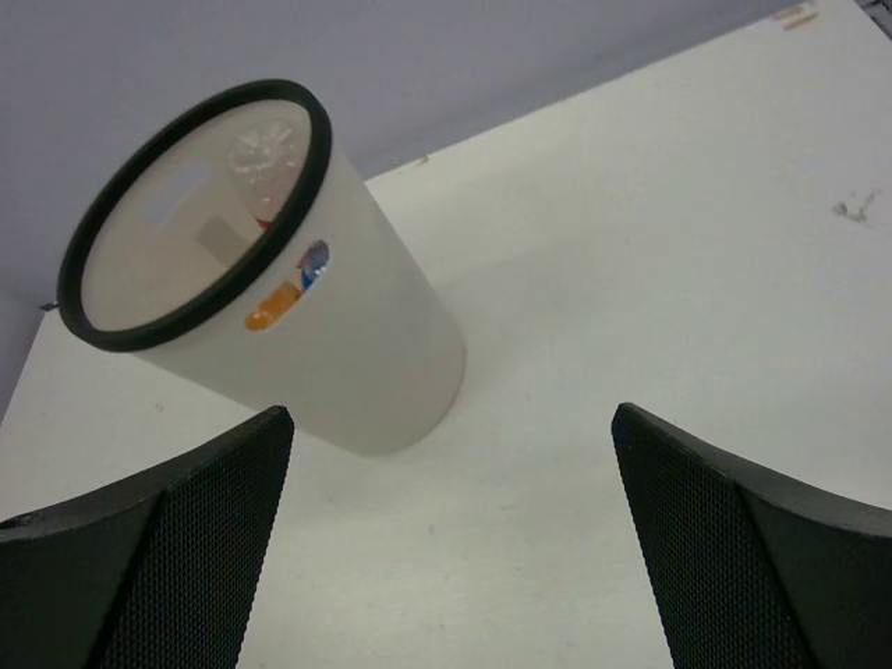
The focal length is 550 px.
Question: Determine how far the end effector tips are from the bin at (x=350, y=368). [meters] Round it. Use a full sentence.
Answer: From the end effector fingertips to the bin at (x=350, y=368) it is 0.21 metres.

